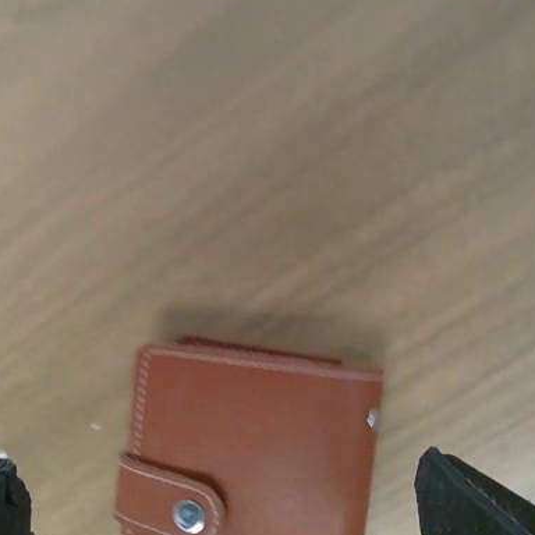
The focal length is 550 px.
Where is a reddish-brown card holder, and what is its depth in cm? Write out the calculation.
Location: (248, 460)
Edges: (119, 481), (365, 510)
Apparent size = sqrt((365 - 119)^2 + (510 - 481)^2) = 248 px
Physical size: about 7.9 cm
Distance from the camera = focal length * physical size / apparent size = 550 * 7.9 / 248 = 17.5 cm
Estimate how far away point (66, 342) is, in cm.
20.8
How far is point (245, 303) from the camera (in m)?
0.191
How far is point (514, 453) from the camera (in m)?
0.168
